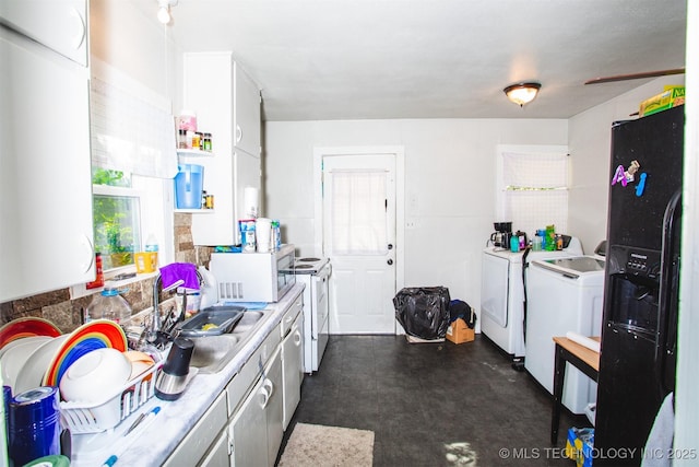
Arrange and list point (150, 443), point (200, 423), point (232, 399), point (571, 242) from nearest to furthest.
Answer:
point (150, 443) < point (200, 423) < point (232, 399) < point (571, 242)

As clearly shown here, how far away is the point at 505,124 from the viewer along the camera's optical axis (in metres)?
3.67

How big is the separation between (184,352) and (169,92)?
1.58 metres

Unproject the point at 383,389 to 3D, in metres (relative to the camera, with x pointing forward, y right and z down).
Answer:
(2.62, 0.28, 1.26)

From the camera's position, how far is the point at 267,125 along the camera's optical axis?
12.3 ft

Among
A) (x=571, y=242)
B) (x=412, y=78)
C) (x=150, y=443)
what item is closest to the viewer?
(x=150, y=443)

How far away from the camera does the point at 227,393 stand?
1.20m

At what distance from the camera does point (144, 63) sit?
1.68 meters

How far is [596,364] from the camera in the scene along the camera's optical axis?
1.63 metres

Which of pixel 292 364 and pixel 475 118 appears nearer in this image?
pixel 292 364

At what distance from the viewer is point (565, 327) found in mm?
2299

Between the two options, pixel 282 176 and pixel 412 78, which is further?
pixel 282 176

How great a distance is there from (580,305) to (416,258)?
5.82ft

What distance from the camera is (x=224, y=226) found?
6.79 ft

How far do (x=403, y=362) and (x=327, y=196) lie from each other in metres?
1.95

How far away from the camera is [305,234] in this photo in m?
3.79

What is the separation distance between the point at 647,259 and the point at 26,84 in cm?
200

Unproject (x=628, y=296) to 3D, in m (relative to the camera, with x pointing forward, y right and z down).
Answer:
(1.39, 1.20, 0.27)

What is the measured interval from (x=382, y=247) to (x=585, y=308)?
2019 millimetres

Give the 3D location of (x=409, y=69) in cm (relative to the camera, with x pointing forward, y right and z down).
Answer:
(235, 43, -119)

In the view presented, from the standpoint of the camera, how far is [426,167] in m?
3.71

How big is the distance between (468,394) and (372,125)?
2821mm

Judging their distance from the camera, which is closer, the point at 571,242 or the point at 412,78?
the point at 412,78
